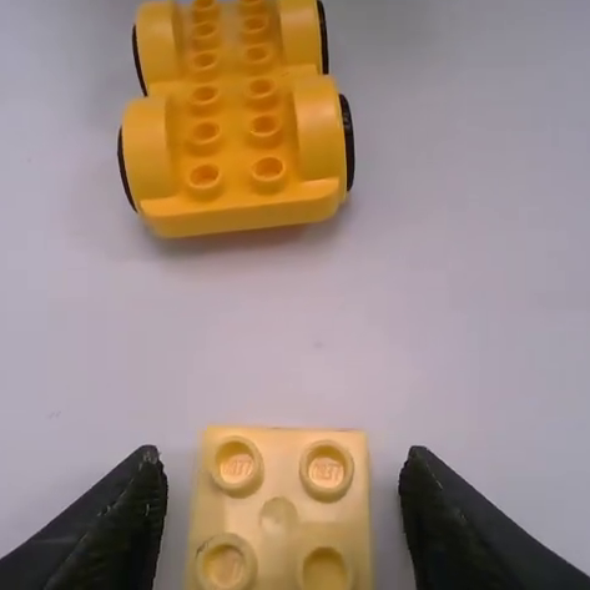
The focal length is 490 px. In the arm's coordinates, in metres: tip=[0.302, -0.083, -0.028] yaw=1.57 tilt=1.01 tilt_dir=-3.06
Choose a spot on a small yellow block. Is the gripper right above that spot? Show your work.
Small yellow block: pixel (281, 520)
Going straight down, the gripper lands at: (280, 472)
Gap right in the image ≈ 0.001 m
Gap up in the image ≈ -0.009 m
Image right, in the arm's axes = (cos(yaw), sin(yaw)) = (cos(1.57), sin(1.57)) = (0.001, 1.000)
Image up, in the arm's axes = (-sin(yaw), cos(yaw)) = (-1.000, 0.001)
Move = gap right × image right + gap up × image up = 0.001 × (0.001, 1.000) + (-0.009) × (-1.000, 0.001) = (0.009, 0.001) m
Target = tip + move = (0.302, -0.083) + (0.009, 0.001) = (0.311, -0.082) m
Length of the move = √(0.009² + 0.001²) = 0.009 m
Lined up (within 0.02 m)? 0.009 < 0.02, so yes
